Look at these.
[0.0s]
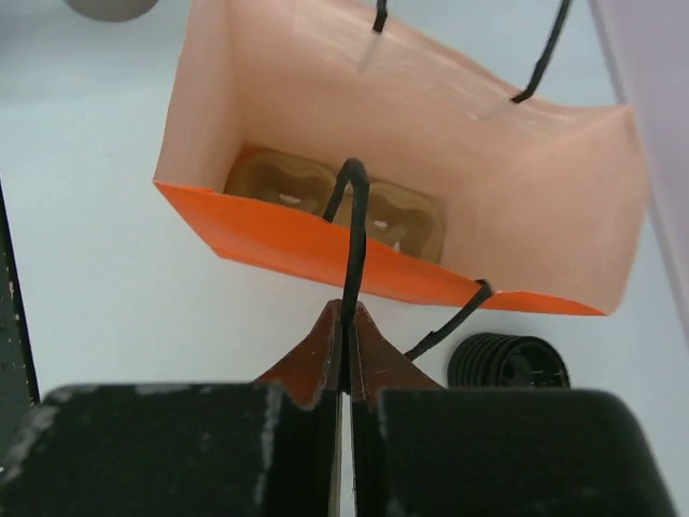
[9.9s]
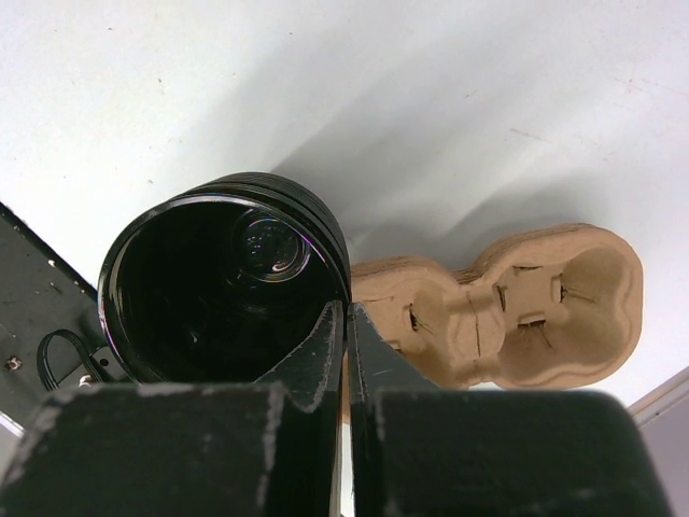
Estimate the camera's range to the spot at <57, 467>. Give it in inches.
1.2

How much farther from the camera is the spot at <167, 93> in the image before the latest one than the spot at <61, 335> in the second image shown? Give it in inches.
5.0

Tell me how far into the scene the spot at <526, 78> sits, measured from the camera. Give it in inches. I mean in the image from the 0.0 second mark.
20.1

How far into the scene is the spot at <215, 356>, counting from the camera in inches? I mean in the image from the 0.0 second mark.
16.0

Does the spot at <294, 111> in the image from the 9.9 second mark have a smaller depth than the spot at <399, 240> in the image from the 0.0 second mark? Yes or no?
Yes

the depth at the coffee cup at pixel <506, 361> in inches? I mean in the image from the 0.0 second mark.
15.4

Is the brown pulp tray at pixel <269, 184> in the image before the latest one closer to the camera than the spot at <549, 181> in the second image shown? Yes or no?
No

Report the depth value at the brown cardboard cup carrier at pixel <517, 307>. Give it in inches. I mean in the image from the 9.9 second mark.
11.8

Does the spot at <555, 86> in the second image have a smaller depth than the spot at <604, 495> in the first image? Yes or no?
No

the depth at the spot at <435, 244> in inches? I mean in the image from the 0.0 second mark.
15.3

